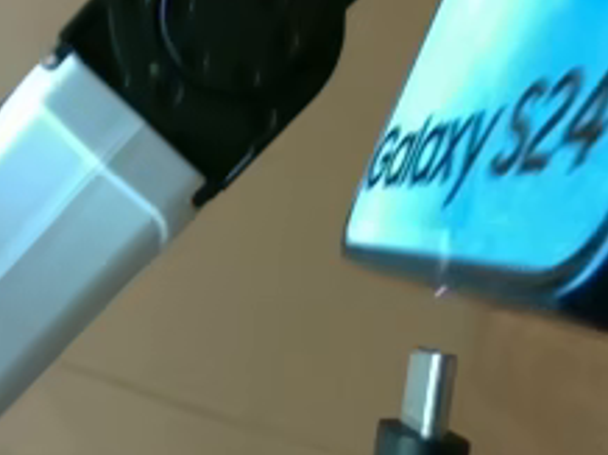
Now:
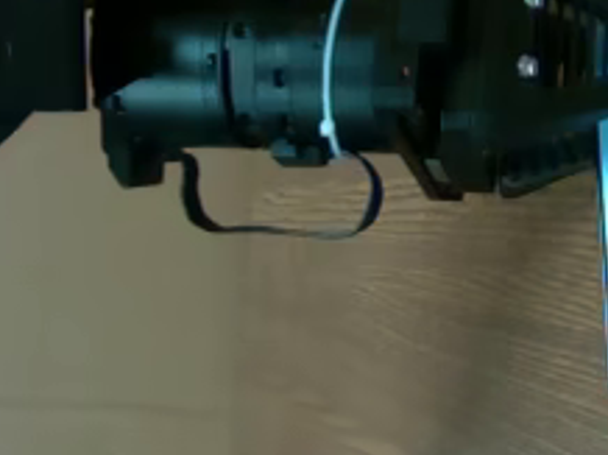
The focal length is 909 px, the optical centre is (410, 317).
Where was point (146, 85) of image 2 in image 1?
moved
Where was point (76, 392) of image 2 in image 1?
[296, 425]
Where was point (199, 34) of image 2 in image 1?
moved
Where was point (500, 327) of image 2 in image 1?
out of view
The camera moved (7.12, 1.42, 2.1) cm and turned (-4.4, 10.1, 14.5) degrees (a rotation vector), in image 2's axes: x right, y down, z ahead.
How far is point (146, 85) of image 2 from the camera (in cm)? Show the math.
In image 1: it moved, so can't triangulate
Depth ≈ 29.7 cm
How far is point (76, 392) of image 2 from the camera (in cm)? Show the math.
In image 1: (296, 425)
Lens distortion: small
With the camera's turn undone = (296, 425) rotated by (4.4, -10.1, -14.5) degrees = (154, 404)
Parallax in x = 154 - 76 = 78 px
Pixels from centre = 154 - 410 = -256 px
Depth = (focal length * move right - pixels from centre * move ahead) / parallax = (909 * 7.12 - (-256) * 2.1) / 78 = (6472.08 - (-537.6)) / 78 = 7009.68 / 78 = 89.9 cm
